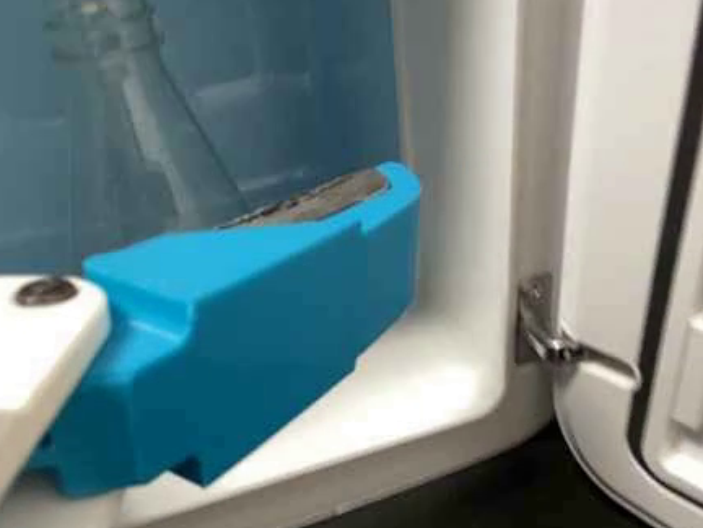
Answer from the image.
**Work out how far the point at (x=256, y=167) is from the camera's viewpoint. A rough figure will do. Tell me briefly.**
Its depth is about 38cm.

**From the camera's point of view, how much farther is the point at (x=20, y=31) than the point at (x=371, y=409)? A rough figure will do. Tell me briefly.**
Just about 7cm.

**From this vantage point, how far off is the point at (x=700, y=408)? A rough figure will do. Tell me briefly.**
I'd say 19cm.

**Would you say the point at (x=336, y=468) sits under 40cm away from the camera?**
yes

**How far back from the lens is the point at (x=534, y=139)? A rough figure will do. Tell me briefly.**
The depth is 19cm.

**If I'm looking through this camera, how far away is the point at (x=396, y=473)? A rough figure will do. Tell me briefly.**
Looks like 24cm.

